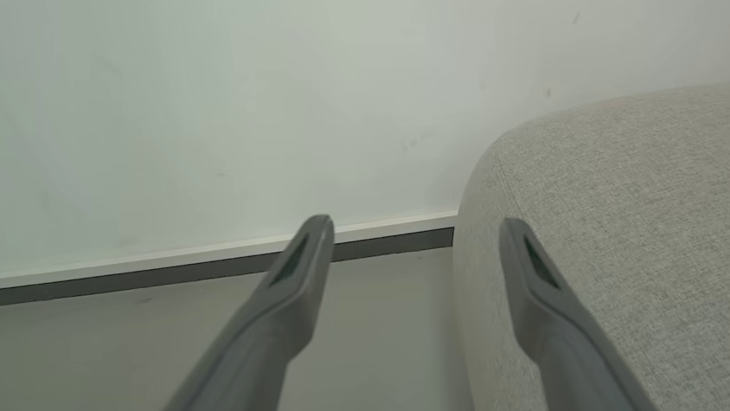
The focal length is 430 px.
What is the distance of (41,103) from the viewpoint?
1.970ft

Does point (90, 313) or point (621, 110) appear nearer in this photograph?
point (621, 110)

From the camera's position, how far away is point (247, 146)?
0.628m

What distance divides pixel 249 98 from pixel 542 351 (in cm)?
57.0

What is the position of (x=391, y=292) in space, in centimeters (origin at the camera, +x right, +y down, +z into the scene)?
(4.1, 13.8, 66.7)

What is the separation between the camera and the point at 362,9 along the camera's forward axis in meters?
0.513

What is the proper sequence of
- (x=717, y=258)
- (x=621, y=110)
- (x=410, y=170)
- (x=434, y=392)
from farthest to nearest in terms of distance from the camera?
(x=410, y=170) → (x=434, y=392) → (x=621, y=110) → (x=717, y=258)

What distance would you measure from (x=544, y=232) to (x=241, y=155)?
496 millimetres

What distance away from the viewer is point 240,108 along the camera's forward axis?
1.953 feet

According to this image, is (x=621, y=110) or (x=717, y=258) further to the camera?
(x=621, y=110)

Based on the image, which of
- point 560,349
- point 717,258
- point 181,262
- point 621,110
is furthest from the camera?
point 181,262

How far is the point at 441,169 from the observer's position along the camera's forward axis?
63.9 centimetres

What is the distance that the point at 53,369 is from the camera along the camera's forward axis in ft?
2.193

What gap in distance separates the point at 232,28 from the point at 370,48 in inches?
6.63

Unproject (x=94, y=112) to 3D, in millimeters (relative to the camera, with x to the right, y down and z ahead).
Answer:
(-360, -124, 606)

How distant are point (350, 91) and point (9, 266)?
667 mm

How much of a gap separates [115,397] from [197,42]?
485 millimetres

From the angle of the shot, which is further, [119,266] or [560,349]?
[119,266]

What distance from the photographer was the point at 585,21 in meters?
0.503

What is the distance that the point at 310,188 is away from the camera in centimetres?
66.5

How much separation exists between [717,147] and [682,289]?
0.115m

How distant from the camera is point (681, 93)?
0.972 ft

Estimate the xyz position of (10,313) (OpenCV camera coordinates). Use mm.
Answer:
(-612, 187, 789)
